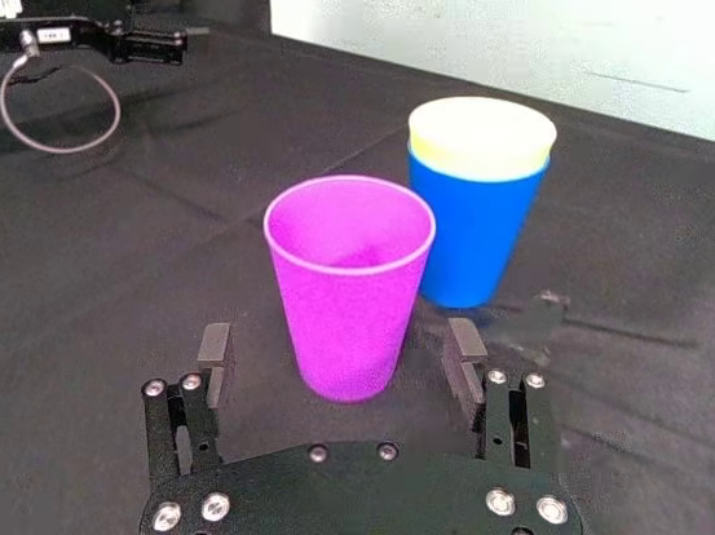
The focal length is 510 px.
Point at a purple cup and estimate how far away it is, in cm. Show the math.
Position in the image: (348, 237)
Opposite edges: (304, 379), (364, 177)
Size in the image = √((364 - 304)² + (379 - 177)²) = 211 px
Actual size ≈ 9.2 cm
Depth = focal length · actual size / size in the image = 510 · 9.2 / 211 = 22.2 cm
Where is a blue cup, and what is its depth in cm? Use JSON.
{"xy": [480, 215], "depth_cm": 22.1}
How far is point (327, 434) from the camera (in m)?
0.208
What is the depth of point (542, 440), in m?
0.141
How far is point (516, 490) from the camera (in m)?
0.113
